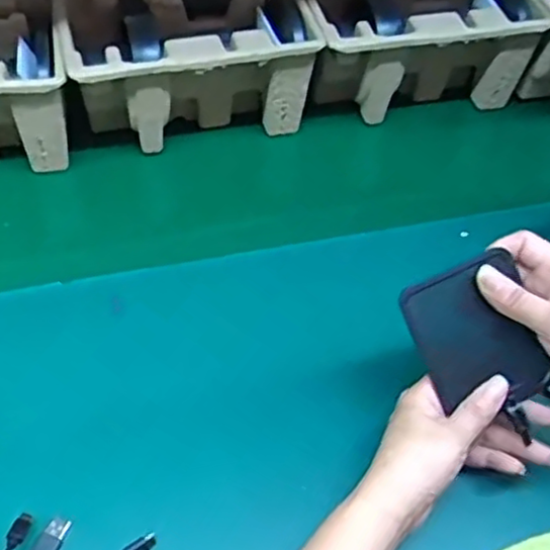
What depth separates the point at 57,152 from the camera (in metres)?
0.632

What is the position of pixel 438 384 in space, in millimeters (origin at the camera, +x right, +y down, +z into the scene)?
(107, 72, 454)

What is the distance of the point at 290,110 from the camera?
0.674m

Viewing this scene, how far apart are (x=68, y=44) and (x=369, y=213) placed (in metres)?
0.354

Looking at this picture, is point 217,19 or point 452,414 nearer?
point 452,414

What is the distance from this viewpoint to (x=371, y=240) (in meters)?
0.613

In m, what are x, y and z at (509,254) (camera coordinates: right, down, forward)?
(0.150, -0.013, 0.447)

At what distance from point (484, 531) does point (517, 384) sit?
102 millimetres

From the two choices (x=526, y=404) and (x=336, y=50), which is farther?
(x=336, y=50)

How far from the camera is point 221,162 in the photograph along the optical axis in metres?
0.718

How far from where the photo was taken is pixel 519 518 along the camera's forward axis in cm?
46.6

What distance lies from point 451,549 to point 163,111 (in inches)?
17.15

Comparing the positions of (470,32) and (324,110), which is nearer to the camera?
(470,32)

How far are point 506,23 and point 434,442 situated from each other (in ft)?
1.379

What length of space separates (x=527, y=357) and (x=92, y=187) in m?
0.466

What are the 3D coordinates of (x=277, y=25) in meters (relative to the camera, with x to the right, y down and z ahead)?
(0.002, -0.238, 0.664)

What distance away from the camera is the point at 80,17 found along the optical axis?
644 millimetres

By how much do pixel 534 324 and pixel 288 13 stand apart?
1.287 ft

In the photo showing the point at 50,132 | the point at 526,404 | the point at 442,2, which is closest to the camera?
the point at 526,404

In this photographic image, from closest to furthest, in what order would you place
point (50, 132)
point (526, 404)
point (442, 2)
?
point (526, 404) → point (50, 132) → point (442, 2)

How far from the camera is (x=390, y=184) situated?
740mm

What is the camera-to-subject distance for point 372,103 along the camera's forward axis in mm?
703

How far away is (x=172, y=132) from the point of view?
71.0 centimetres
